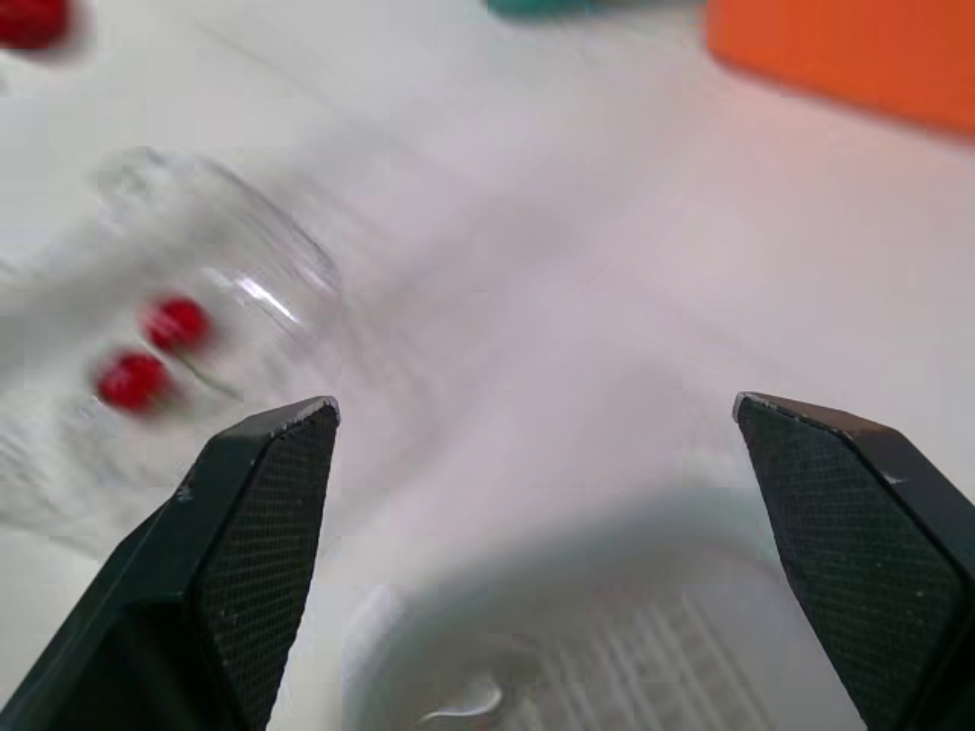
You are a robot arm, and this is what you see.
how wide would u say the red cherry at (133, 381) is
29 millimeters

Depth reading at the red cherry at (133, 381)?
284 millimeters

